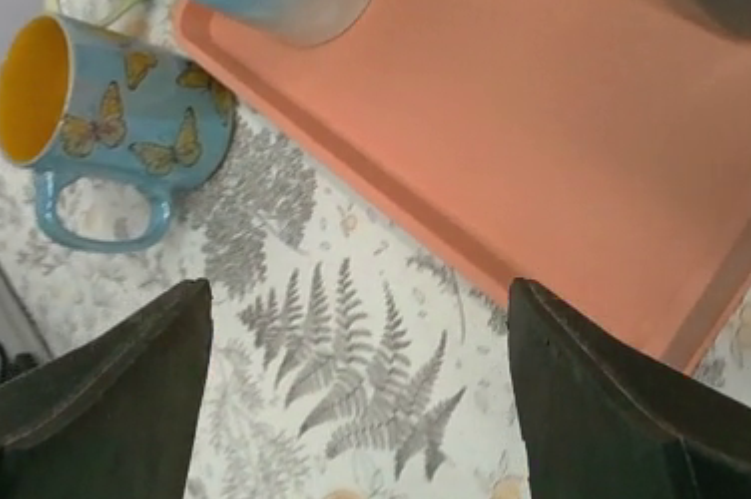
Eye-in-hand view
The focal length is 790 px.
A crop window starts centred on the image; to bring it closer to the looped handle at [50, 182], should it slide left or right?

Left

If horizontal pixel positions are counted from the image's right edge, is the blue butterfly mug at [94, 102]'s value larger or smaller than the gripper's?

Larger

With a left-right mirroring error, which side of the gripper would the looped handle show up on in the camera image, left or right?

Right

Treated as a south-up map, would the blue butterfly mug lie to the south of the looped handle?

Yes

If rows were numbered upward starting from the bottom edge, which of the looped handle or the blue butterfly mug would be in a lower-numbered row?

The looped handle

